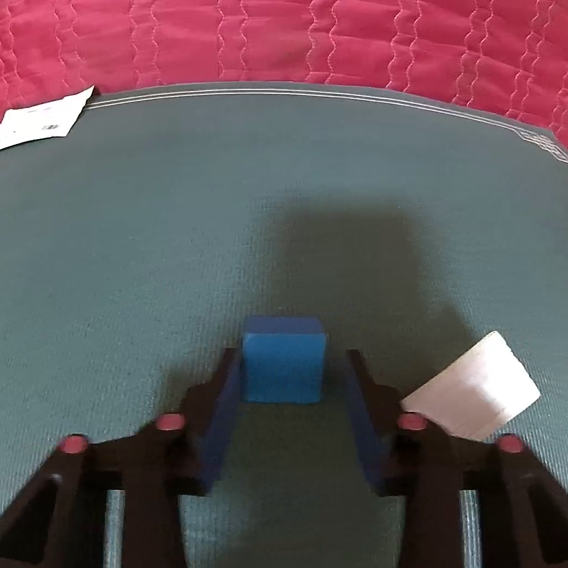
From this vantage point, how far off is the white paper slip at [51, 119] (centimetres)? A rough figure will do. 27
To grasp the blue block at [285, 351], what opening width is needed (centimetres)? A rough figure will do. 3
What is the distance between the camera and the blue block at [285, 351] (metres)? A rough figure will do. 0.12
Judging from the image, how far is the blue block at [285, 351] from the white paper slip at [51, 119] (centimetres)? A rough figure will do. 36
